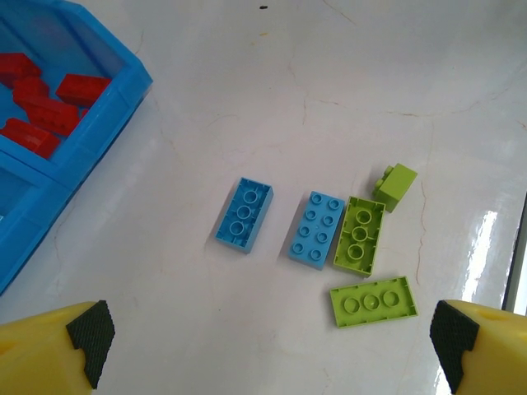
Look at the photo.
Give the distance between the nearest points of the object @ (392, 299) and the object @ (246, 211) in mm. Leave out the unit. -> 76
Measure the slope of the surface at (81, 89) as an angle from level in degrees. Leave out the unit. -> 6
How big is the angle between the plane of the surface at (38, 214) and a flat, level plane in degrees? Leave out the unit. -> 87
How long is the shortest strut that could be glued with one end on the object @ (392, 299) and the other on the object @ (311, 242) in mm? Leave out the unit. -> 20
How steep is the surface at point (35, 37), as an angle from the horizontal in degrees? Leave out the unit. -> 87
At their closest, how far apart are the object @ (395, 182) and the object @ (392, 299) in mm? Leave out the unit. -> 56
